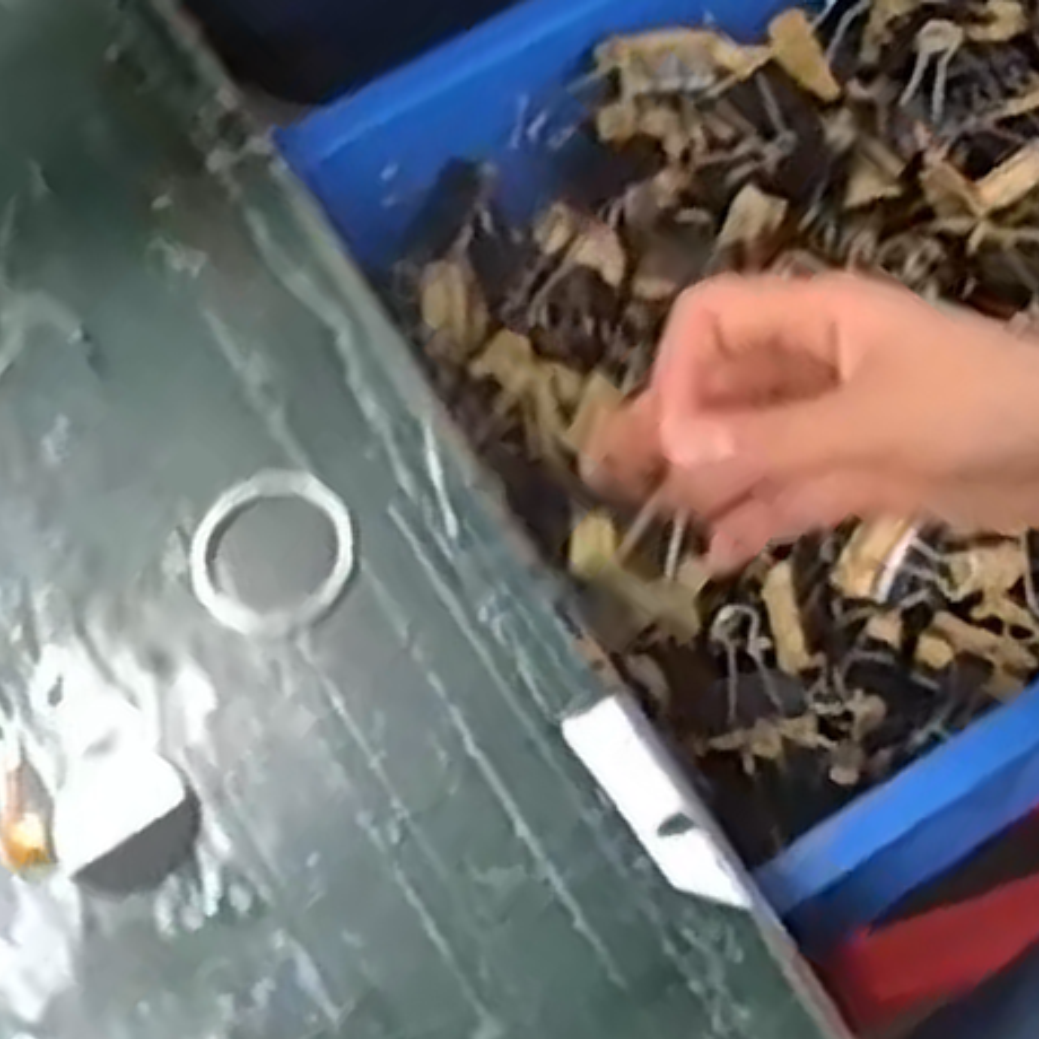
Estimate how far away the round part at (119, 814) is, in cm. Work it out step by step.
Endpoints: (54, 821), (201, 821)
Actual span ≈ 4.3 cm
Span in the image = 201 − 54 = 147 px
Focal length ≈ 1760 px
Depth = focal length × actual span ÷ span in the image = 1760 × 4.3 ÷ 147 = 51.5 cm
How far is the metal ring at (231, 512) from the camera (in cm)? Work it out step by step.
Endpoints: (187, 554), (357, 554)
Actual span ≈ 5.2 cm
Span in the image = 357 − 187 = 170 px
Depth = focal length × actual span ÷ span in the image = 1760 × 5.2 ÷ 170 = 53.8 cm
